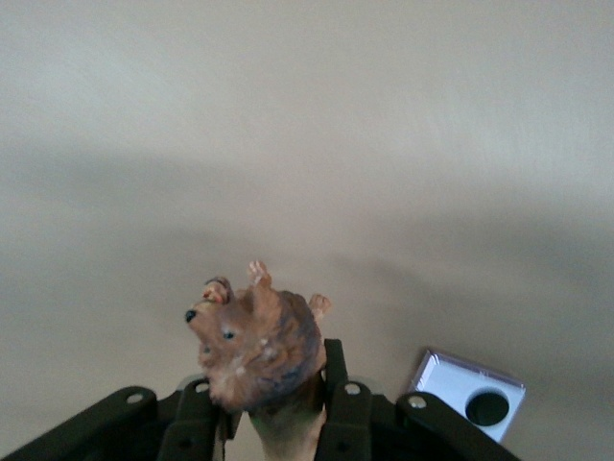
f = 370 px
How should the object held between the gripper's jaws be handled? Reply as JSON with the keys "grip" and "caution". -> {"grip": "Hold it gently but steadily around its sturdiest part", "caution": "Avoid squeezing the small parts that stick out or dropping it, as they could chip or snap"}
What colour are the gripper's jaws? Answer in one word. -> Black
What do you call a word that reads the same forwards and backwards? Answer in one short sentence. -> It is called a palindrome.
Find the distance between the spot at (258, 349) and the point at (150, 319). Measure in inches. Answer in JSON. -> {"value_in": 8.2}
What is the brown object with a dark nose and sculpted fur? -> An animal figurine
